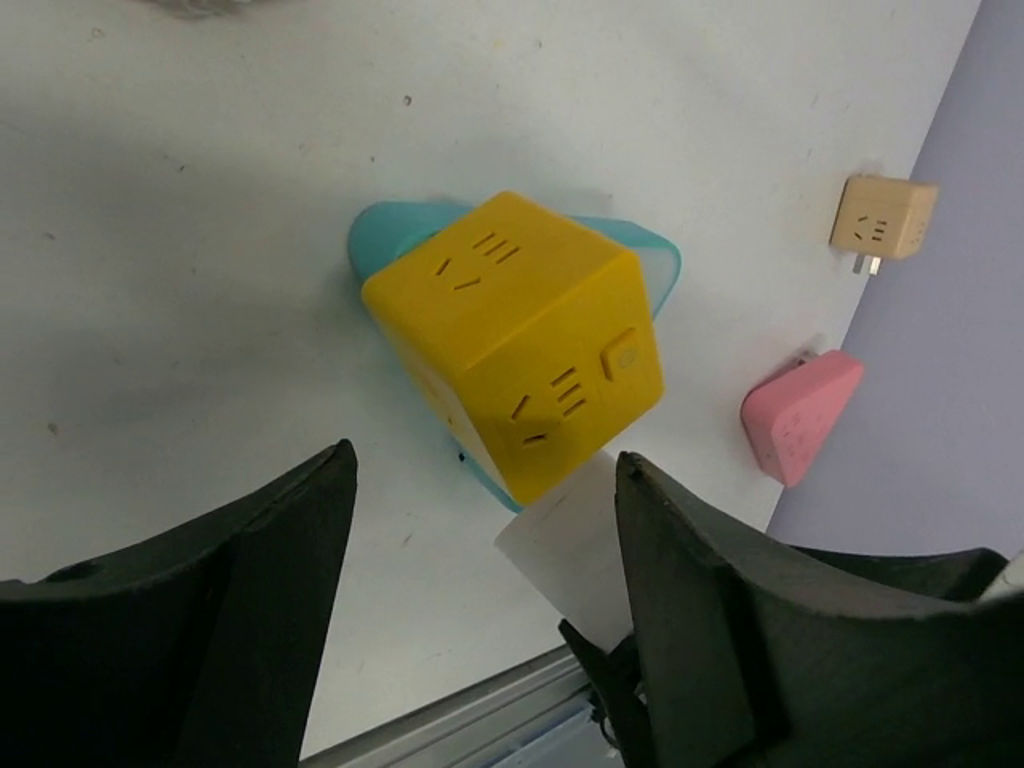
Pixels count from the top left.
If I drag the beige cube socket at (884,216) straight away from the yellow cube socket at (514,316), which way does it move in the image, left or right? right
If this photo were flipped top-to-bottom, would the beige cube socket at (884,216) appear to the left or right of the yellow cube socket at (514,316)? right
